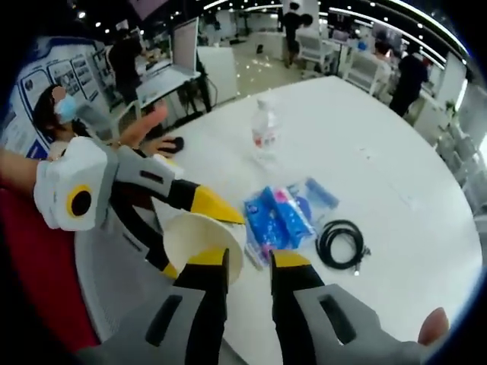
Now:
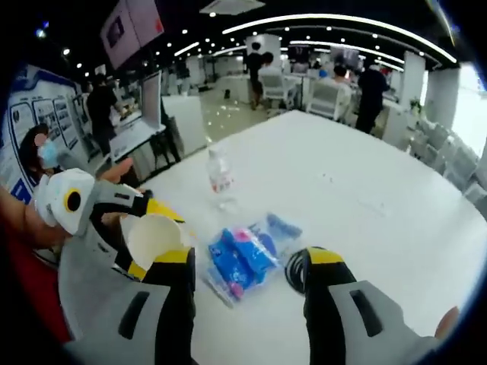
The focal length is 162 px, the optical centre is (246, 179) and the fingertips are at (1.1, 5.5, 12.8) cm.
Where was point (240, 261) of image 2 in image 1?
[277, 223]
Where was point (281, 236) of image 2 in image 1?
[318, 203]
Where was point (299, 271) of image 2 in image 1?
[330, 242]
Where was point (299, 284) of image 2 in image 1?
[327, 256]
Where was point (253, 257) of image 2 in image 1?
[290, 220]
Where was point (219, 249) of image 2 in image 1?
[256, 207]
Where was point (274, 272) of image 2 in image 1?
[308, 239]
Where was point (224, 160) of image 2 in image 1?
[272, 115]
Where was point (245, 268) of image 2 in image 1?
[281, 230]
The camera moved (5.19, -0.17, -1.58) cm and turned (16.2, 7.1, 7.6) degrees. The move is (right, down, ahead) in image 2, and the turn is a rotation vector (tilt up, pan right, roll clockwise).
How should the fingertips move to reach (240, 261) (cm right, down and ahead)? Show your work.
Same point in image 1: (277, 223)
Lens distortion: too large to triangulate
Depth by eye: about 27.9 cm
Right of the camera: about -1.2 cm
Down from the camera: about 15.7 cm
Offset = (right, down, depth) - fingertips = (-1.2, 15.7, 27.9) - (1.1, 5.5, 12.8) = (-2.3, 10.2, 15.1) cm
Between the fingers? no
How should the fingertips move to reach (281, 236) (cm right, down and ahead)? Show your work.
Same point in image 1: (318, 203)
Lens distortion: too large to triangulate
Depth by eye: about 33.2 cm
Right of the camera: about 7.5 cm
Down from the camera: about 12.6 cm
Offset = (right, down, depth) - fingertips = (7.5, 12.6, 33.2) - (1.1, 5.5, 12.8) = (6.4, 7.1, 20.4) cm
Between the fingers? no
